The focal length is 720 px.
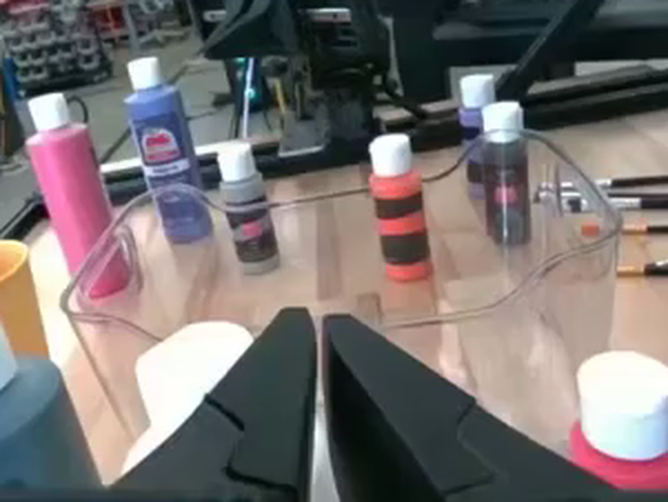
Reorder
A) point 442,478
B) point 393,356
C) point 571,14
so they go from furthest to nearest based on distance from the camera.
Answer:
point 571,14 → point 393,356 → point 442,478

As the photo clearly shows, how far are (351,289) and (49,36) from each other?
3961 millimetres

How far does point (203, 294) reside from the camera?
481 mm

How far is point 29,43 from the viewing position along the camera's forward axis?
152.04 inches

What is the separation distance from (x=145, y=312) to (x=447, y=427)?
0.374m

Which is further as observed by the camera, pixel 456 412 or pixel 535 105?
pixel 535 105

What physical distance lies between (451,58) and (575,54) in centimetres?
17.7

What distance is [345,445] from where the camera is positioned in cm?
9.3

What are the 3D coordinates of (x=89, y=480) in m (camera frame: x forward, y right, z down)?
(0.229, -0.080, 0.075)

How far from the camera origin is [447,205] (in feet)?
1.647

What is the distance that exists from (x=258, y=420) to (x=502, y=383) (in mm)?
263

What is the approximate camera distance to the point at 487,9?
3.146 ft

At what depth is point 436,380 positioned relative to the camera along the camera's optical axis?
0.084m

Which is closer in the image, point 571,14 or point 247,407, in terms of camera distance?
point 247,407

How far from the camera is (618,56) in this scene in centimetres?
91.3

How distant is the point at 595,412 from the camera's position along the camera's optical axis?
0.228 meters

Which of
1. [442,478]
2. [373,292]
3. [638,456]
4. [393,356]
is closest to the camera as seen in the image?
[442,478]

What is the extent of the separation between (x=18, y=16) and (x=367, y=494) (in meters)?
4.377

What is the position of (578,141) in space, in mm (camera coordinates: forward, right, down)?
(723, 234, -107)

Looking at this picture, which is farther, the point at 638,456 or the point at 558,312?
the point at 558,312

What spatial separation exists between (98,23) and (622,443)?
4.254 m

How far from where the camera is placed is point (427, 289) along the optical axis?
479 millimetres

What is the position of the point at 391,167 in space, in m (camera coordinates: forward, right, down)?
(0.480, 0.036, -0.055)
